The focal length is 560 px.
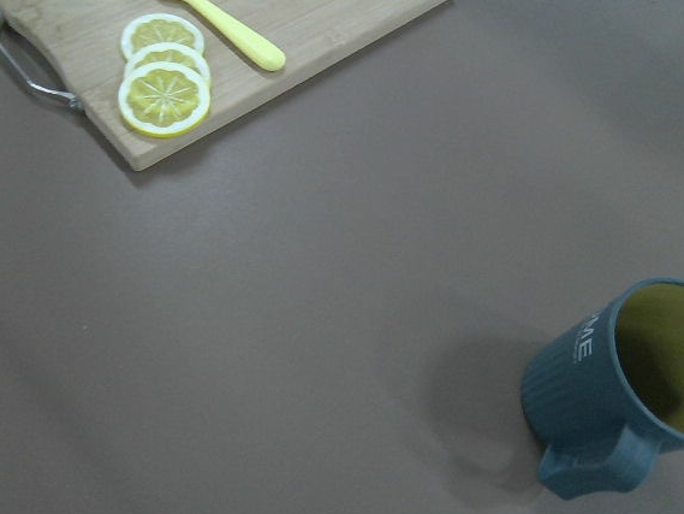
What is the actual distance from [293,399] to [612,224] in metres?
0.275

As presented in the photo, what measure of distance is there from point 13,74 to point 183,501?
0.311 metres

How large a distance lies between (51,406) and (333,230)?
0.198m

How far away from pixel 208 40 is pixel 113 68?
0.071 meters

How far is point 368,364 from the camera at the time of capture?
0.338 m

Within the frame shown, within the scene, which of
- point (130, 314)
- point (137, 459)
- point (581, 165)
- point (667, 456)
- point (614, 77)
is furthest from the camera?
point (614, 77)

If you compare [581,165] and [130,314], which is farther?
[581,165]

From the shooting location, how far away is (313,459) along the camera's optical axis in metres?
0.307

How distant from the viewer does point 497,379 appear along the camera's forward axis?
0.350m

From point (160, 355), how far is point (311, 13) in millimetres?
291

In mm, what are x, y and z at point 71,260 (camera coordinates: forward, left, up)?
(332, 163, -2)

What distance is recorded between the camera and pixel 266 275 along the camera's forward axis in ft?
1.154

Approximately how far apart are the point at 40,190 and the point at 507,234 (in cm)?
31.5

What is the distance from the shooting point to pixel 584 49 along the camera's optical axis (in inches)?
20.21

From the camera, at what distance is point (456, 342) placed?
35.6 cm

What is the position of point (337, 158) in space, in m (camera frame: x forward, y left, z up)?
(0.405, 0.004, 0.071)

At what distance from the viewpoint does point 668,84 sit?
0.513 metres

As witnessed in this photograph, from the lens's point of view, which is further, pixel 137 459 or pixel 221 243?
pixel 221 243

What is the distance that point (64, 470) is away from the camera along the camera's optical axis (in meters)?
0.281

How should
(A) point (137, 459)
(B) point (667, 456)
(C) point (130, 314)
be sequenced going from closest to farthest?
(A) point (137, 459)
(C) point (130, 314)
(B) point (667, 456)

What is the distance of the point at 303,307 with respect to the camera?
1.138 ft

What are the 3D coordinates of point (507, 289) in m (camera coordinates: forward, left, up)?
(0.382, -0.112, -0.022)
